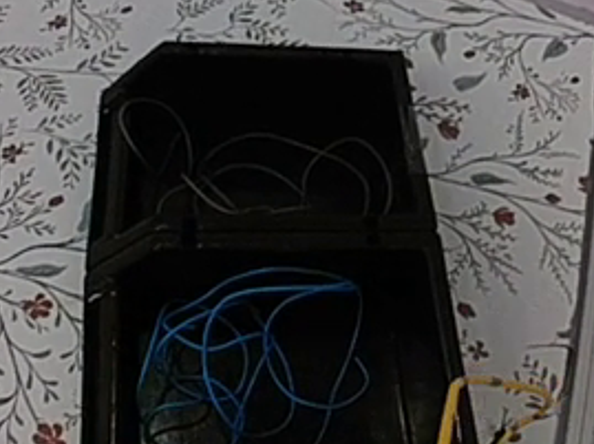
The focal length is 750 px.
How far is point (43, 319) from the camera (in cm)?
37.7
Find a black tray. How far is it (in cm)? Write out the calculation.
Position in the image: (338, 102)
Edges: (98, 158), (414, 125)
Span in the image = √((414 − 98)² + (158 − 125)²) = 318 px
Physical span ≈ 18.0 cm
Distance = focal length × physical span ÷ span in the image = 750 × 18.0 ÷ 318 = 42.5 cm
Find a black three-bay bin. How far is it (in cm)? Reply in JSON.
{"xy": [250, 160], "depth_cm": 46.3}
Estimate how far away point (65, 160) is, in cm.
43.6
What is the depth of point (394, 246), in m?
0.36
